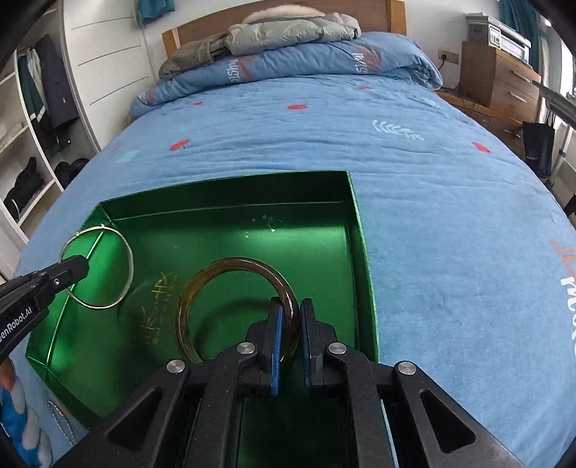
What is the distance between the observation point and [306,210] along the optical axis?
7.61 inches

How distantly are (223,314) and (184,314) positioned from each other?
29 mm

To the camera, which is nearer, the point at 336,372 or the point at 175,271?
the point at 336,372

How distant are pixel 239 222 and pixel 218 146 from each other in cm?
19.8

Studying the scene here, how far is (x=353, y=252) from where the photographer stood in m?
0.151

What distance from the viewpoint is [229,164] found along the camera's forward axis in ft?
0.923

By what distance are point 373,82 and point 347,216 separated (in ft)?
2.392

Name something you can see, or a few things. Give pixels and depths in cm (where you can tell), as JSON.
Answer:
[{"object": "green metal tray", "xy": [226, 211], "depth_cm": 20.5}, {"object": "thick amber bangle", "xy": [197, 284]}]

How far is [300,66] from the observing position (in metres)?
0.758

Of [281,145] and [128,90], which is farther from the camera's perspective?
[128,90]

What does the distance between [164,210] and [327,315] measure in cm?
19.4

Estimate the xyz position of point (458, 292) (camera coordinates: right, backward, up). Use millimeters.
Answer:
(123, -125, -40)

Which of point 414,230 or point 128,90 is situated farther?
point 128,90

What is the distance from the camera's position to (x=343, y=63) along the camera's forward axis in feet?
2.403

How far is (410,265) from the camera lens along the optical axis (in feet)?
0.484

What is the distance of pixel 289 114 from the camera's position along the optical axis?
40.5 centimetres

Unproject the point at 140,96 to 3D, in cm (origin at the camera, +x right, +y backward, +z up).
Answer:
(-77.3, -83.9, 73.2)

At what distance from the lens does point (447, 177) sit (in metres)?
0.221
